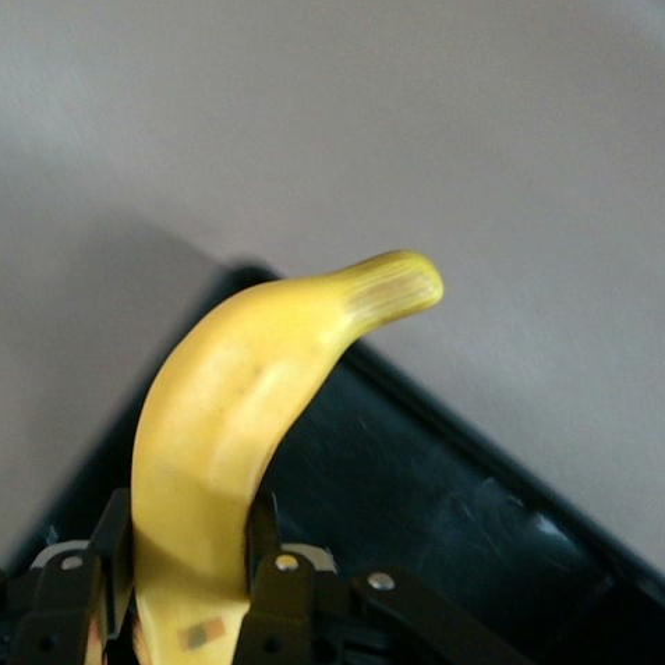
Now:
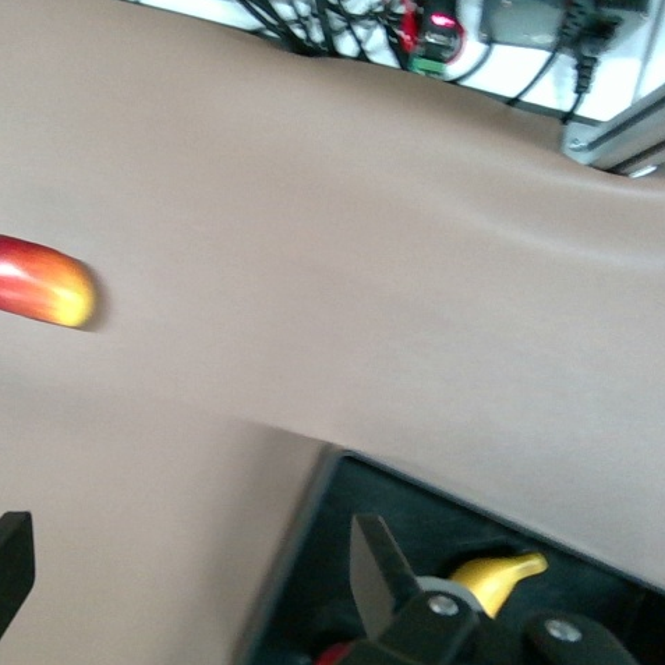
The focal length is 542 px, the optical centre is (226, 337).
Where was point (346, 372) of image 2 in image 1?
[299, 180]
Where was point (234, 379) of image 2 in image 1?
[131, 151]
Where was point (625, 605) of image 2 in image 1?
[582, 588]
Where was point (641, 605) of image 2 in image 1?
[604, 593]
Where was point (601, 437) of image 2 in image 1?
[637, 365]
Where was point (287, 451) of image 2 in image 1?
[185, 276]
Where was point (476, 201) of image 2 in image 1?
out of view
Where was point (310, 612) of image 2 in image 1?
hidden
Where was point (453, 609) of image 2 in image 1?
on the gripper
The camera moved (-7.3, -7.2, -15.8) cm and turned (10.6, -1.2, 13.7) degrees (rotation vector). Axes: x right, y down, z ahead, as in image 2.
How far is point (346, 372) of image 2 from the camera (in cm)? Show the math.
Match in image 1: (299, 180)
Lens distortion: small
With the camera's turn undone = (299, 180) rotated by (-10.6, 1.2, -13.7) degrees = (281, 270)
Disparity in y = 270 - 372 = -102 px
Pixels from centre = 270 - 337 = -67 px
Depth = (focal length * move down - pixels from centre * move ahead) / disparity = (542 * (-7.2) - (-67) * (-15.8)) / (-102) = (-3902.4 - 1058.6) / (-102) = -4961 / (-102) = 48.6 cm
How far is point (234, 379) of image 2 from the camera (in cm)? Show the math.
Match in image 1: (131, 151)
Lens distortion: small
With the camera's turn undone = (131, 151) rotated by (-10.6, 1.2, -13.7) degrees = (118, 282)
Disparity in x = 118 - 234 = -116 px
Pixels from centre = 118 - 226 = -108 px
Depth = (focal length * move right - pixels from centre * move ahead) / disparity = (542 * (-7.3) - (-108) * (-15.8)) / (-116) = (-3956.6 - 1706.4) / (-116) = -5663 / (-116) = 48.8 cm
